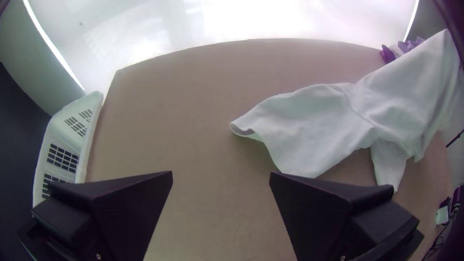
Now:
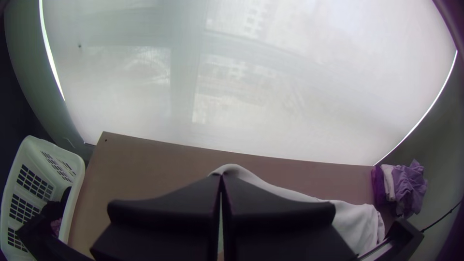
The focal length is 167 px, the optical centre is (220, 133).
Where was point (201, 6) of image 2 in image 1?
out of view
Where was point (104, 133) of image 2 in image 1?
[117, 71]
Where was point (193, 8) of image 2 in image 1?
out of view
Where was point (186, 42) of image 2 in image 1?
out of view
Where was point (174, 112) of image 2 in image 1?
[176, 46]
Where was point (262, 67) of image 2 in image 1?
out of view
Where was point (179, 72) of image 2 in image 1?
[168, 11]
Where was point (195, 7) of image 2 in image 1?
out of view
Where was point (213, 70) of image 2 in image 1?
out of view
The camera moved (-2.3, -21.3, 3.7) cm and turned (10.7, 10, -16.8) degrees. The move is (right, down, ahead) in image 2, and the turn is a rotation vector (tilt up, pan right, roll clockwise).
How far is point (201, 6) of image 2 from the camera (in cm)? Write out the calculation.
In image 1: out of view, so can't triangulate
Depth by eye ≈ 31.6 cm
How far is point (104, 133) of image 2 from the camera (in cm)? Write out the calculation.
In image 1: (117, 71)
Lens distortion: too large to triangulate
Depth by eye ≈ 36.9 cm
